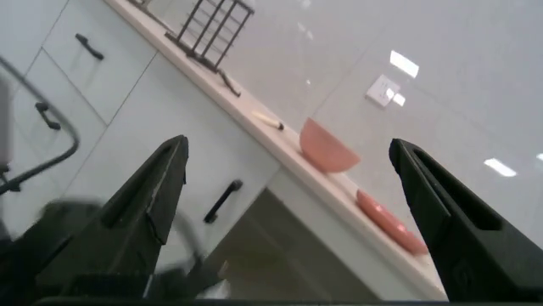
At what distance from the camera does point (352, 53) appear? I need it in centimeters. Somewhere near 105.7 cm.
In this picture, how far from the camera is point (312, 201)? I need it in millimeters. Somewhere near 460 mm.
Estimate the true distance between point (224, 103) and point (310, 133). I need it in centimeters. The distance is about 18.4 cm.
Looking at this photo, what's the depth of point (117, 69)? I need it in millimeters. I'd say 663 mm.
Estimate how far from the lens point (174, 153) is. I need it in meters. Somewhere near 0.105 m.
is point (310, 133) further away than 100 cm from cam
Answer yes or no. No
